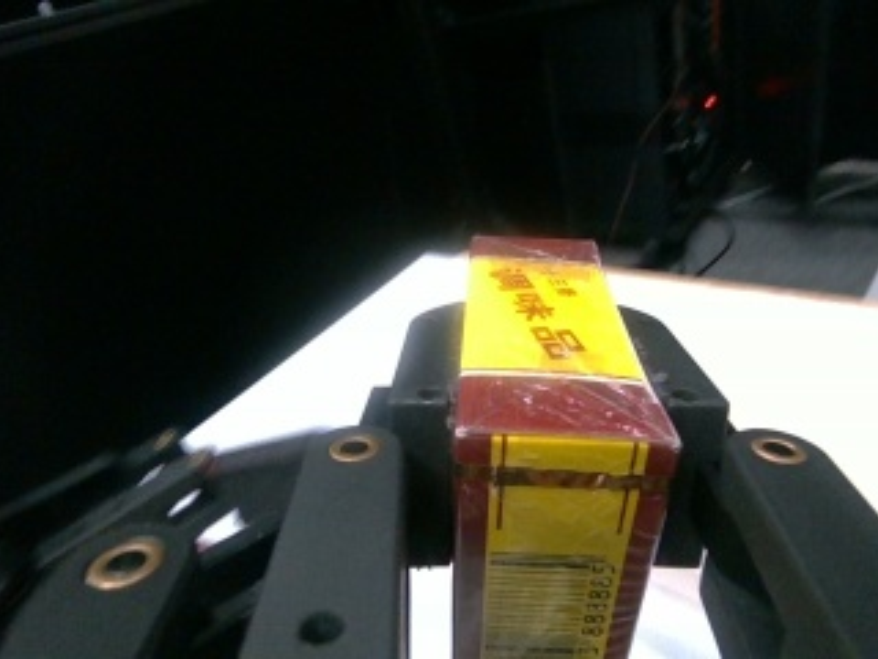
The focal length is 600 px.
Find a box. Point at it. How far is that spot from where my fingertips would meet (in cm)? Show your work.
Where the fingertips would meet: at (518, 363), depth ≈ 11.2 cm
Box: at (550, 454), depth ≈ 6.8 cm
Forward = object depth - fingertip depth = 6.8 - 11.2 = -4.4 cm
Right of the fingertips ≈ 0.0 cm
Down from the fingertips ≈ 0.8 cm
Distance = √(forward² + right² + down²) = √((-4.4)² + 0.0² + 0.8²) = 4.5 cm
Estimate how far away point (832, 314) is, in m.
0.448
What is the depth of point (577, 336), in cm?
8.4
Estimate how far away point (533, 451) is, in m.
0.068
